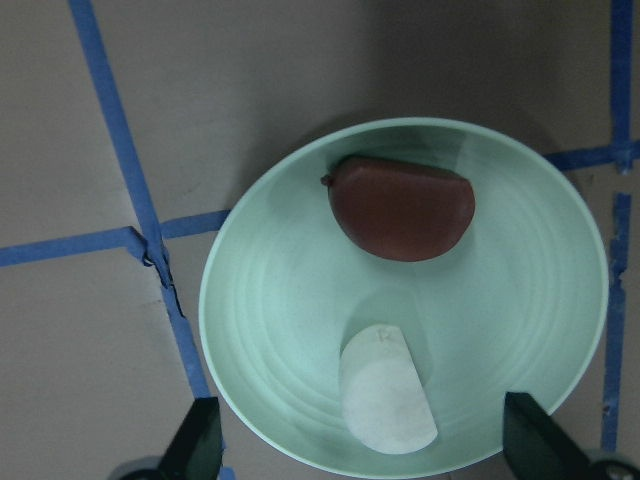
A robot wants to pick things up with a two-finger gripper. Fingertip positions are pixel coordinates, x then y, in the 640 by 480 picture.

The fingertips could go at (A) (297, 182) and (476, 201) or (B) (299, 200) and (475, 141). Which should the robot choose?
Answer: A

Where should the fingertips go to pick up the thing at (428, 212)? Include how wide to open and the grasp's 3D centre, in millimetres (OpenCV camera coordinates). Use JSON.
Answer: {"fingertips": [[374, 261], [399, 132]], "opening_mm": 63, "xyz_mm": [30, -20, 218]}

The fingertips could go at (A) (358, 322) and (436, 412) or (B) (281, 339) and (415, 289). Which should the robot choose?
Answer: A

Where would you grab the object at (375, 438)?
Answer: [[322, 396], [434, 360]]

